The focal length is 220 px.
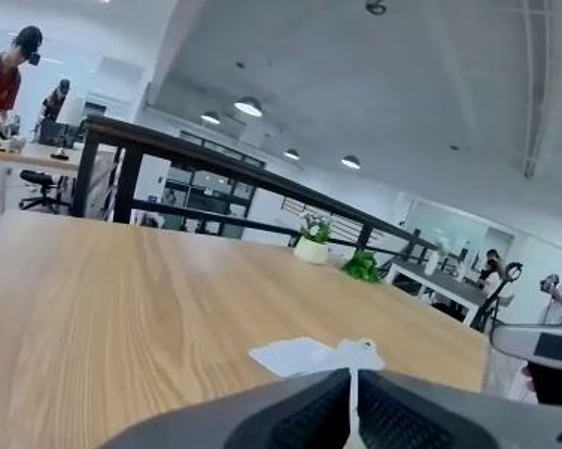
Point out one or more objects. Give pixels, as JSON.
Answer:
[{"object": "white wipe", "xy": [310, 355]}]

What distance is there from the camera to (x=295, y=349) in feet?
0.757

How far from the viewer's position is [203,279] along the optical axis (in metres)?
0.454

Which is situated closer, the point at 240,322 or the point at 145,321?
the point at 145,321

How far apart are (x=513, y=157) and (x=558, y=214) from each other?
163.8 centimetres

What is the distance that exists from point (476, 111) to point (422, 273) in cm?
336.1

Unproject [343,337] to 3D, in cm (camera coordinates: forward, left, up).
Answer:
(36.6, -10.6, -20.6)

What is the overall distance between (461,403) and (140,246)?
1.976 feet

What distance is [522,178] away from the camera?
309.3 centimetres

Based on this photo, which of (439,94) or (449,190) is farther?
(449,190)

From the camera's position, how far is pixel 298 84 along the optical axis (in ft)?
15.014

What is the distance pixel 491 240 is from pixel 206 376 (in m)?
5.839

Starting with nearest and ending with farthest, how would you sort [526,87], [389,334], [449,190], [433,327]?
[389,334]
[433,327]
[526,87]
[449,190]

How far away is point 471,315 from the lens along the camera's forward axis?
1097mm

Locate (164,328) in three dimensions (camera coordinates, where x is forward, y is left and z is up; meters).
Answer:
(0.283, 0.161, -0.131)

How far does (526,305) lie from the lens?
274.6cm

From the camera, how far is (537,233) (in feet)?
9.131

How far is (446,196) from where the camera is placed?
4.268 m
